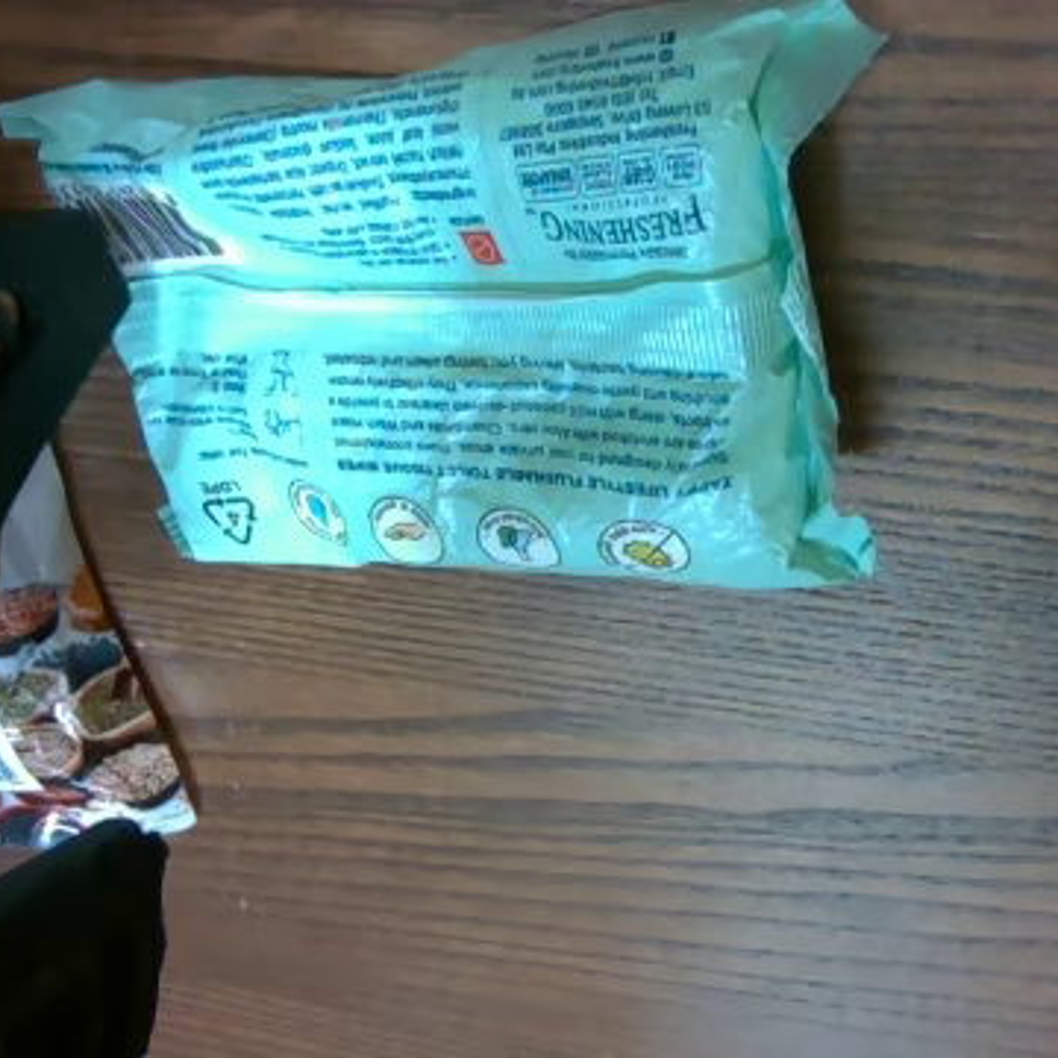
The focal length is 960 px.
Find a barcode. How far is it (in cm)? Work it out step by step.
Location: (142, 218)
Edges: (139, 189), (139, 263)
Span in pixels = 263 − 189 = 74 px
True span ≈ 1.1 cm
Distance from the camera = focal length × true span ÷ span in pixels = 960 × 1.1 ÷ 74 = 14.3 cm
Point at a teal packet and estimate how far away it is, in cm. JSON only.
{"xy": [474, 342], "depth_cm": 12.7}
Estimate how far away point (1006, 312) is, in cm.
13.3
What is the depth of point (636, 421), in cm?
12.2
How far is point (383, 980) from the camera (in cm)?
25.0
